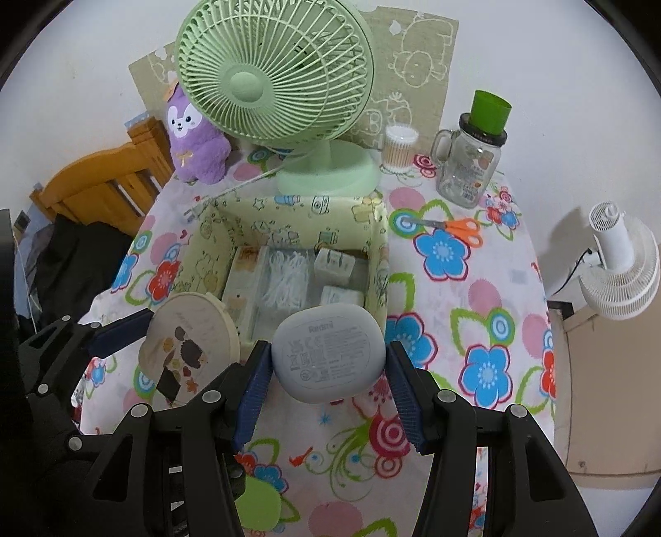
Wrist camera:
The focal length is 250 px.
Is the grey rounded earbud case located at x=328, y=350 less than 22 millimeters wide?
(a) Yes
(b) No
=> (b)
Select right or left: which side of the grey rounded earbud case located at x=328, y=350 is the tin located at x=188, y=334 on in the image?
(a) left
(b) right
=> (a)
